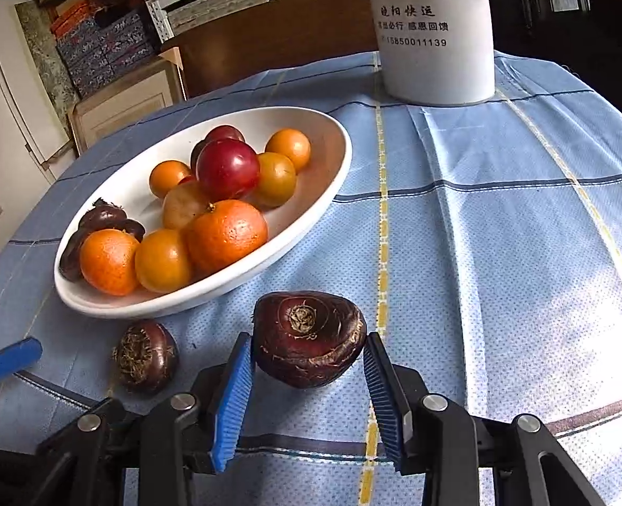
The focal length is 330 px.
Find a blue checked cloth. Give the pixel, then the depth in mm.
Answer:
(544, 243), 156 mm

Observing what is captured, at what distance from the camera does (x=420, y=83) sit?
30.0 centimetres

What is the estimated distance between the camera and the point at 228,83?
1063 millimetres

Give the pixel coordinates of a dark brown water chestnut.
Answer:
[308, 333]

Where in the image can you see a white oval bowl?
(312,203)

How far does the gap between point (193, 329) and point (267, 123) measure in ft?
0.716

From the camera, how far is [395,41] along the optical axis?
11.16 inches

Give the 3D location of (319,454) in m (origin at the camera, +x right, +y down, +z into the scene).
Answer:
(0.004, 0.083, 0.116)

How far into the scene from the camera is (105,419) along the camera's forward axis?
0.205 feet

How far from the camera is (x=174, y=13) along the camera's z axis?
910mm

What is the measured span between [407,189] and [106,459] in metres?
0.223

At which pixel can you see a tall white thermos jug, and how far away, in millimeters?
(433,4), 228 millimeters

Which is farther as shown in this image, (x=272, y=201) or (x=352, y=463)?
(x=272, y=201)

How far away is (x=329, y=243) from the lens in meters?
0.199

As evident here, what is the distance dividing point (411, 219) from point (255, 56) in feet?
3.528

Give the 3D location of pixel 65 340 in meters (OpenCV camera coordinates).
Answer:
(-0.196, 0.068, 0.197)

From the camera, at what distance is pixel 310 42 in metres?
0.947

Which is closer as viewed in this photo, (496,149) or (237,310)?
(237,310)

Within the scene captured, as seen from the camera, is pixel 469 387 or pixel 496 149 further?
pixel 496 149

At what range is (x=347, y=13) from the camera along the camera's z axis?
0.862 metres

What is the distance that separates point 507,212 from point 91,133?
5.110ft
